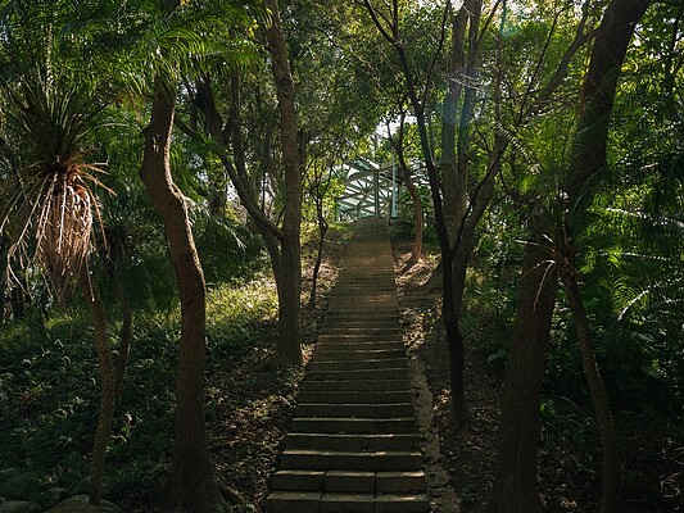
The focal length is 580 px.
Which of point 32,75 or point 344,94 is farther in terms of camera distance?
point 344,94

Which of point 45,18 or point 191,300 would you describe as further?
point 191,300

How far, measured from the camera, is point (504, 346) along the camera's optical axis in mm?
9252

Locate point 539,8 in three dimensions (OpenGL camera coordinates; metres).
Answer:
(3.31, 4.16, -9.71)

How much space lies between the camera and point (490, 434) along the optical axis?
7675 mm

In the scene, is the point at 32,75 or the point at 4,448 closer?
the point at 32,75

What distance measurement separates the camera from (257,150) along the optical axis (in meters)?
16.2

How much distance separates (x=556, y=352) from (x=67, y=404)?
717cm

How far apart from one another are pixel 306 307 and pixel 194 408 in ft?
23.9

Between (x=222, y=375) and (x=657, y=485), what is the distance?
6554mm

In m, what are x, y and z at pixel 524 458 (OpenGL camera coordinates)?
(1.81, -2.00, -5.74)

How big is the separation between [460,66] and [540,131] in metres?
5.10

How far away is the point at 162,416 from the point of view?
8.31 meters

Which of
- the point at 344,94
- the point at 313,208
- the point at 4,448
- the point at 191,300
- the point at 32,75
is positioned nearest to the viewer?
the point at 32,75

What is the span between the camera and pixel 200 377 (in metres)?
6.31

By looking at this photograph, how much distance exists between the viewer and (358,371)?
9.84m

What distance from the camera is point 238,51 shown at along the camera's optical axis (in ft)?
21.4

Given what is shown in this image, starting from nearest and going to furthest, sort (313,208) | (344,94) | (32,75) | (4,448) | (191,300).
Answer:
(32,75)
(191,300)
(4,448)
(344,94)
(313,208)

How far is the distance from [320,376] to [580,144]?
616 cm

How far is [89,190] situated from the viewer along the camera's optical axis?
502cm

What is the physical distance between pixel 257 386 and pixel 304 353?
1638 millimetres

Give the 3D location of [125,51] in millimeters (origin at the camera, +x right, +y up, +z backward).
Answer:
(-1918, 1812, -5202)

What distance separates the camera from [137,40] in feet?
16.9
